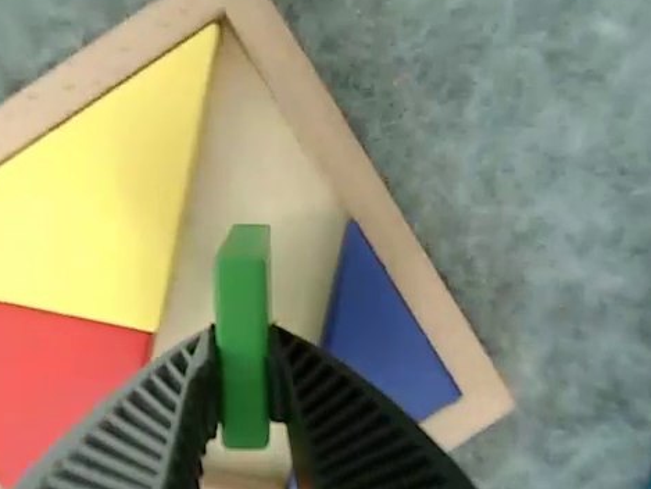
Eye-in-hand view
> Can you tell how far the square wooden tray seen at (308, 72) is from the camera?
0.112 metres.
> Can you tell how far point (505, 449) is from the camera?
0.134 metres.
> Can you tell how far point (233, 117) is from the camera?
0.114 metres.
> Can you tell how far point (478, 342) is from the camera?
0.126 metres.
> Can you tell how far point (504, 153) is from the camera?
0.121 metres.
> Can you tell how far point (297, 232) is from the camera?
0.121 metres.
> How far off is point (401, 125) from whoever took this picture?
0.118 metres.
